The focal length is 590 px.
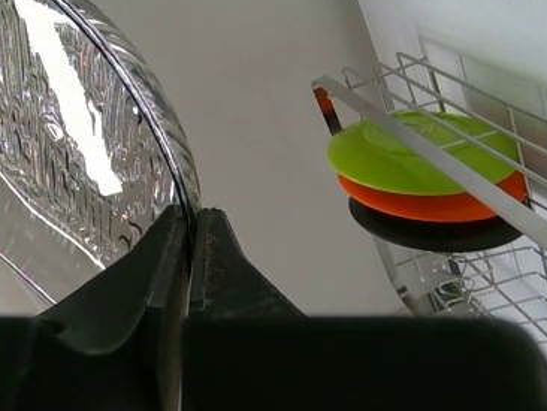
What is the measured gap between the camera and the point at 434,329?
0.115 feet

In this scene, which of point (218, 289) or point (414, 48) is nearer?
point (218, 289)

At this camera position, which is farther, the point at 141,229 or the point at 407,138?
the point at 407,138

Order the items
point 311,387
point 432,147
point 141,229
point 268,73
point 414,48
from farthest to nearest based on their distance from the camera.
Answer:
1. point 268,73
2. point 414,48
3. point 432,147
4. point 141,229
5. point 311,387

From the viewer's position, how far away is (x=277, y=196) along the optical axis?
78.9cm

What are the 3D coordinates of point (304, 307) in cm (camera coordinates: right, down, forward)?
(4.3, 14.7, 88.5)

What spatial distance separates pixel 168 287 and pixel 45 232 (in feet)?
0.456

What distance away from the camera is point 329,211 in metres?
0.823

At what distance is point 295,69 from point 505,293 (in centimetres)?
36.6

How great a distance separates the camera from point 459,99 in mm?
571

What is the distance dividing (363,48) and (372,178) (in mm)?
330

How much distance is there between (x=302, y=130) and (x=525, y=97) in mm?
331

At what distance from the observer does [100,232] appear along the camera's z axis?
193 millimetres

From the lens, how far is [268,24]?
2.230 feet

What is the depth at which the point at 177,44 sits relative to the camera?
2.162 feet

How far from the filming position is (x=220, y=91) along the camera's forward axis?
70.0cm

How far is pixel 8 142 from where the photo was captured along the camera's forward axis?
0.649 feet

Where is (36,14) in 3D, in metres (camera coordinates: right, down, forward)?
(-0.065, -0.052, 0.151)

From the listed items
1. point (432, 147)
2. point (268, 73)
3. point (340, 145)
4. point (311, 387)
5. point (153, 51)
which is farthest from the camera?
point (268, 73)

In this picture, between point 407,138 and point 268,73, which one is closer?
point 407,138

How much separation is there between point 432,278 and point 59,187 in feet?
2.653

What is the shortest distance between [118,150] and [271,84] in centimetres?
56.8

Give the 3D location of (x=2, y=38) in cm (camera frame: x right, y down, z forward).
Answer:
(-8.2, -5.0, 16.6)
